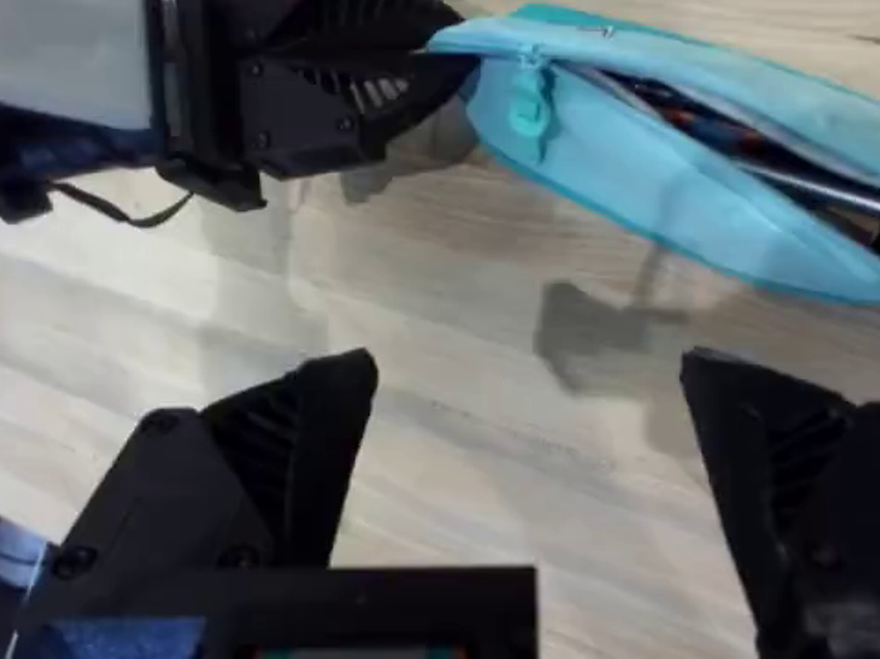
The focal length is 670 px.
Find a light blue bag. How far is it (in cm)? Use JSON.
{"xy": [573, 135], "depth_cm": 28.3}
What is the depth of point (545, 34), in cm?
24.6
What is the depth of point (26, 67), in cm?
22.5
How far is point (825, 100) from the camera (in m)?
0.228
